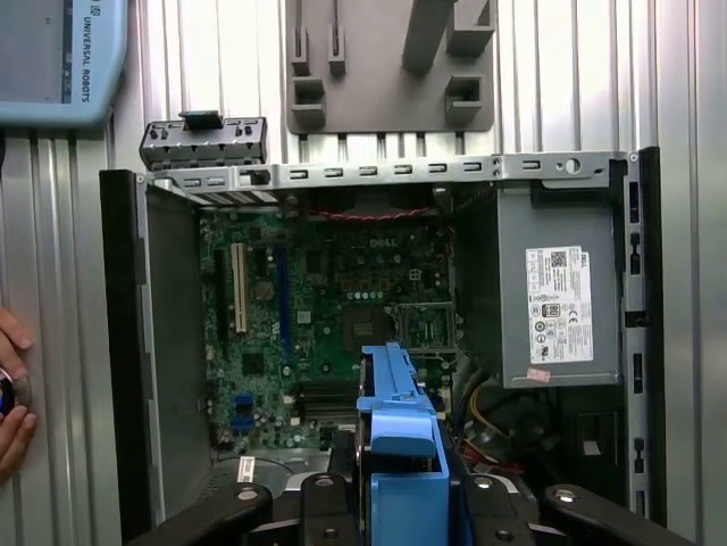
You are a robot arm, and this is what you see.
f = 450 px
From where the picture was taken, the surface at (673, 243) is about 458 millimeters away.
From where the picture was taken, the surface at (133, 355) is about 289 millimeters away.
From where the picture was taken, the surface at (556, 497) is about 103 millimeters away.
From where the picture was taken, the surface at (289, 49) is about 438 millimeters away.
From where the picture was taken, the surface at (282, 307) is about 438 millimeters away.
